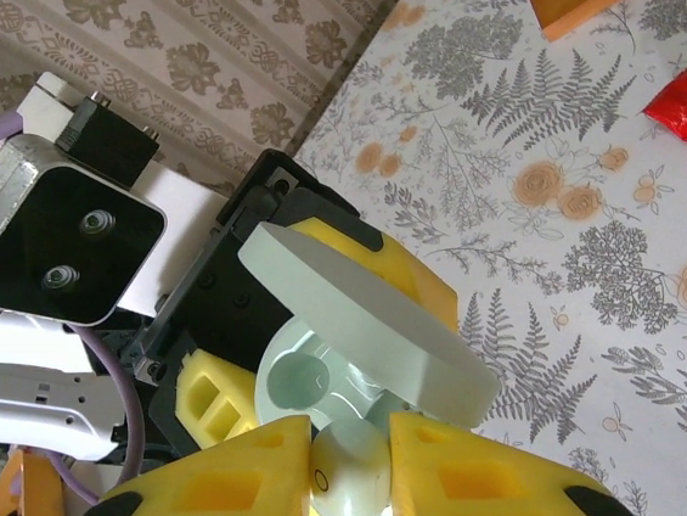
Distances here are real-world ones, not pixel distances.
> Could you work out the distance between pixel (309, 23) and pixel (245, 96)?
About 13.9 cm, straight-line.
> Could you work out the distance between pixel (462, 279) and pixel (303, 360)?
About 30.1 cm, straight-line.
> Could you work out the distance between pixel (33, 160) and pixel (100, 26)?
About 55.3 cm, straight-line.
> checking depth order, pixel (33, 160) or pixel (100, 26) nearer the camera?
Should be pixel (33, 160).
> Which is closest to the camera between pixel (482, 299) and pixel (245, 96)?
The closer one is pixel (482, 299).
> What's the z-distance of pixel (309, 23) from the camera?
That's 67.3 cm.
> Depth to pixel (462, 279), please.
About 40.1 cm.
